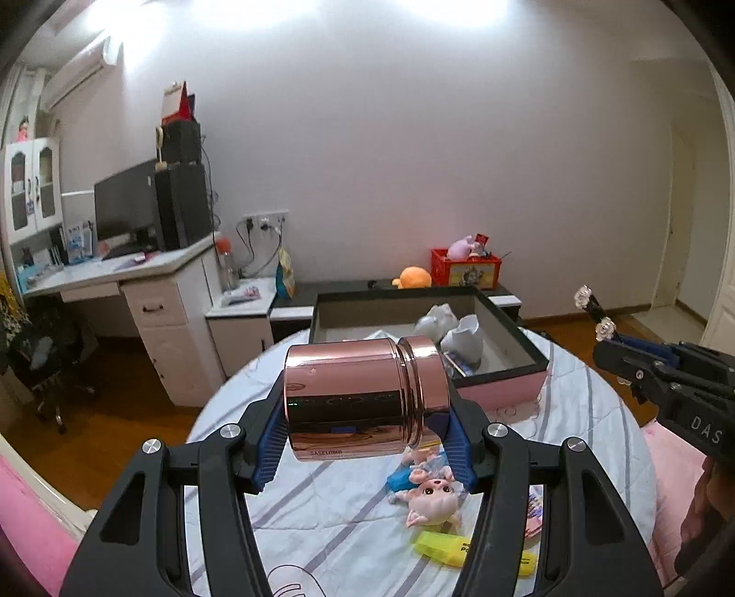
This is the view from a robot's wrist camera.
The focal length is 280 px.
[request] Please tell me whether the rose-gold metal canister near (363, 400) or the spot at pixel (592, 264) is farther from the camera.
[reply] spot at pixel (592, 264)
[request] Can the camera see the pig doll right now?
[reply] yes
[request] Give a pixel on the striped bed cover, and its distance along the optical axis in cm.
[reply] (579, 413), 25 cm
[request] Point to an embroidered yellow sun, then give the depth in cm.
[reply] not in view
